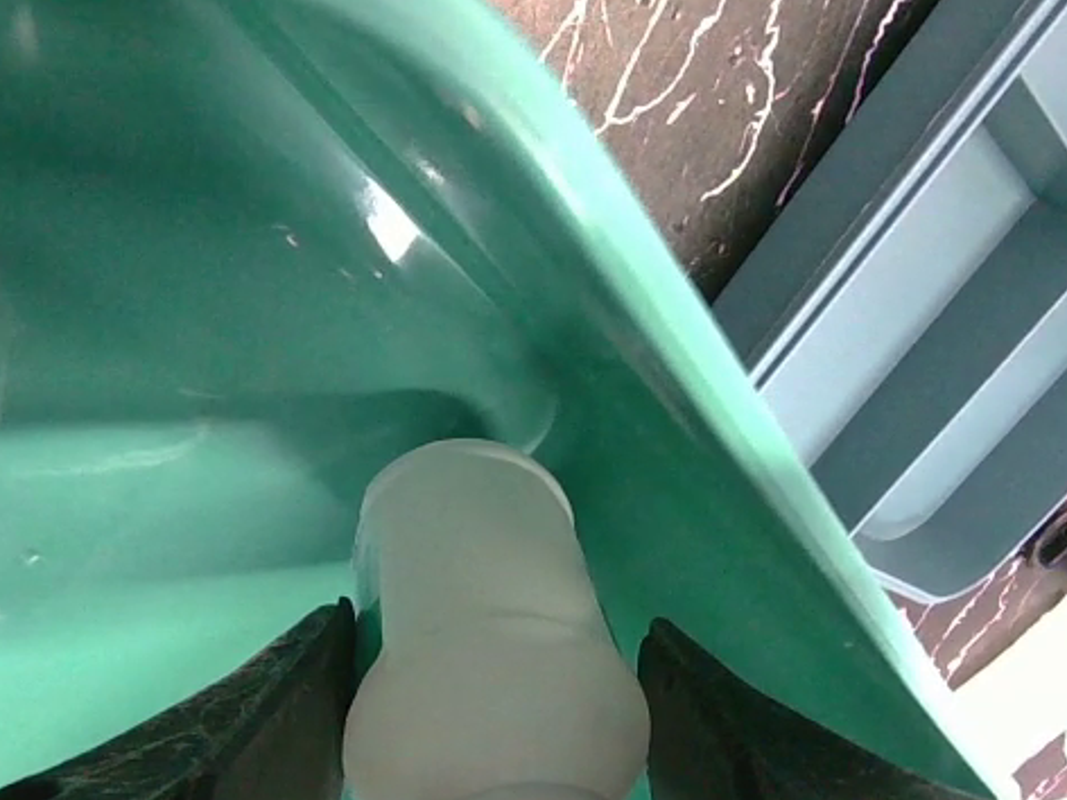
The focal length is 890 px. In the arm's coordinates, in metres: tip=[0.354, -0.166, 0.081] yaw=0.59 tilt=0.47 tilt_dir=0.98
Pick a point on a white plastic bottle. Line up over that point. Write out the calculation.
White plastic bottle: pixel (478, 665)
Going straight down, the gripper lands at: (385, 442)
Offset right in the image ≈ -0.013 m (measured in the arm's xy plane; from this camera angle, the point appears right of the landing spot)
Offset up in the image ≈ 0.023 m (measured in the arm's xy plane; from this camera angle, the point appears below the landing spot)
Image right, in the arm's axes = (cos(yaw), sin(yaw)) = (cos(0.59), sin(0.59)) = (0.831, 0.556)
Image up, in the arm's axes = (-sin(yaw), cos(yaw)) = (-0.556, 0.831)
Move = offset right × image right + offset up × image up = -0.013 × (0.831, 0.556) + 0.023 × (-0.556, 0.831) = (-0.024, 0.012) m
New position = tip + move = (0.354, -0.166) + (-0.024, 0.012) = (0.330, -0.154) m
Distance to move = √((-0.024)² + 0.012²) = 0.027 m
Lined up before moving (within 0.02 m)? 0.027 ≥ 0.02, so no
